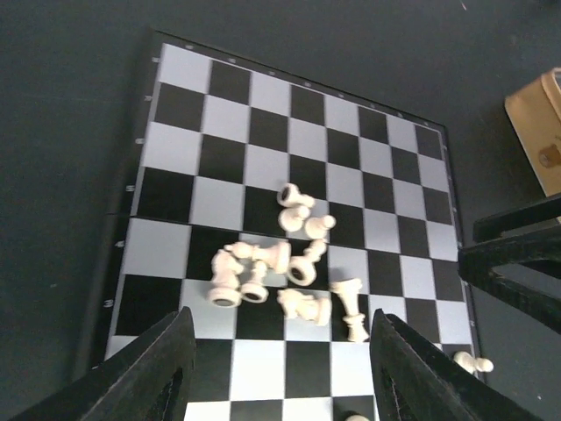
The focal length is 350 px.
[request] For the small pawn @ column 472, row 363, what's the left/right correction for the gripper? Round it.
[reply] Right 5 inches.
[request] Check whether the end effector's approach axis comes within 1.2 inches of the white pawn @ column 316, row 227. Yes or no?
[reply] No.
[request] how far is the small pawn @ column 472, row 363 in front of gripper along the direction its pointing
Round it.
[reply] 4 inches.
[request] Need the vertical delta between the gripper's pointing axis and the small pawn @ column 472, row 363 in end-effector coordinates. Round it.
[reply] Down 5 inches.
[request] how much further does the gripper need to advance to be level with the white pawn @ column 316, row 227
Round it.
[reply] 5 inches.
